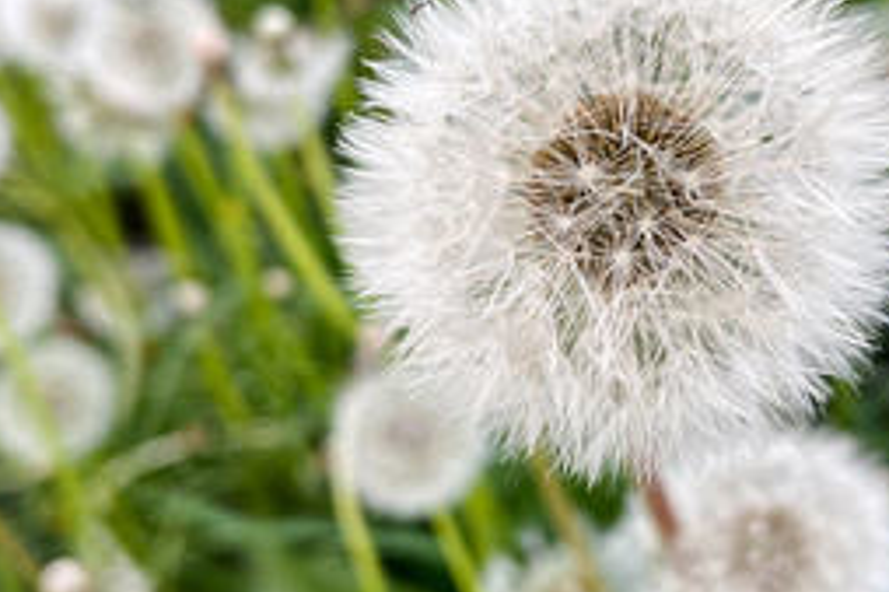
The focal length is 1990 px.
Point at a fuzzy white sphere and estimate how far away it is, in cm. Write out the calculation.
Pixel: (628, 190)
Opposite edges: (397, 331), (873, 43)
Span in the image = sqrt((873 - 397)^2 + (331 - 43)^2) = 556 px
Real span ≈ 4.7 cm
Depth = focal length * real span / span in the image = 1990 * 4.7 / 556 = 16.8 cm
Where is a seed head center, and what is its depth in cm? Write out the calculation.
Pixel: (624, 187)
Opposite edges: (551, 246), (698, 124)
Span in the image = sqrt((698 - 551)^2 + (246 - 124)^2) = 191 px
Real span ≈ 1.6 cm
Depth = focal length * real span / span in the image = 1990 * 1.6 / 191 = 16.7 cm
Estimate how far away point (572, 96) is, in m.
0.170
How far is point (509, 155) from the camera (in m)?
0.170
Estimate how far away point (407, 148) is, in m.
0.170
